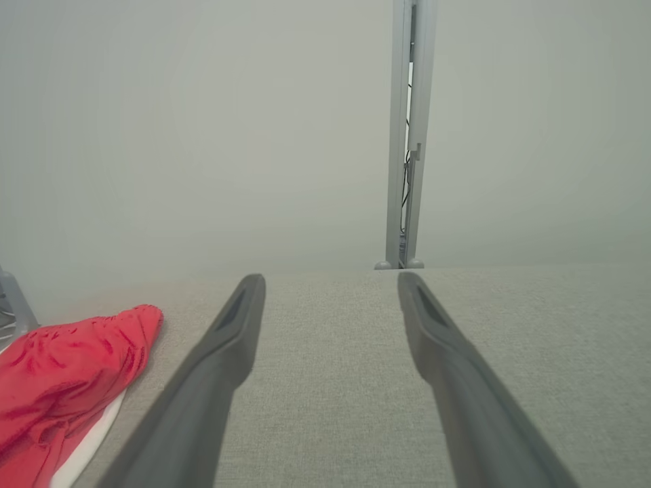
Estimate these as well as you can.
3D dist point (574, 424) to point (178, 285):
0.47 metres
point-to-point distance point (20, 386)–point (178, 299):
0.19 metres
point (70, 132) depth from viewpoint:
0.69 metres
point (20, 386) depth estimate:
0.25 metres
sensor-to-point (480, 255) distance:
0.76 metres
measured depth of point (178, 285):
0.47 metres
